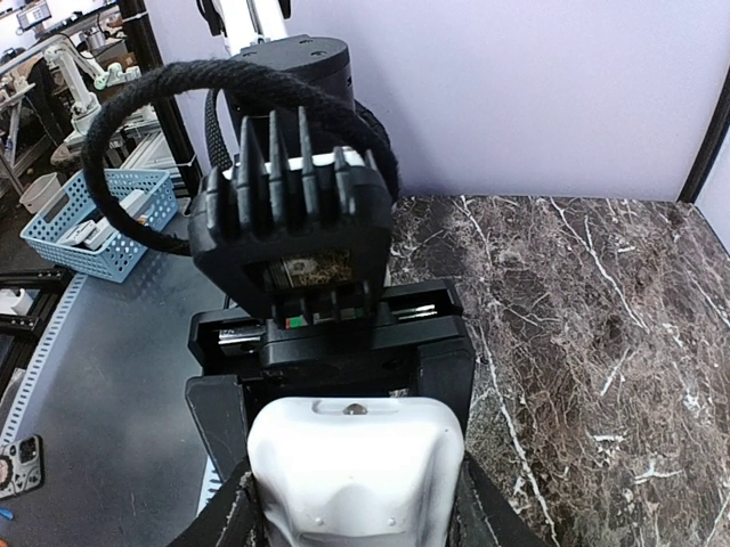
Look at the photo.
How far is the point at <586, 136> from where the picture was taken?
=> 57.4 centimeters.
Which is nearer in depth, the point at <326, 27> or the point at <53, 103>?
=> The point at <326, 27>.
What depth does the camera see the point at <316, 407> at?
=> 8.5 centimeters.
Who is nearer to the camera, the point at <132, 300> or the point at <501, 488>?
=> The point at <501, 488>.
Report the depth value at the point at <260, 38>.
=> 24.9 centimeters.
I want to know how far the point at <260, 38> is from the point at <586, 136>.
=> 58.2 centimeters.
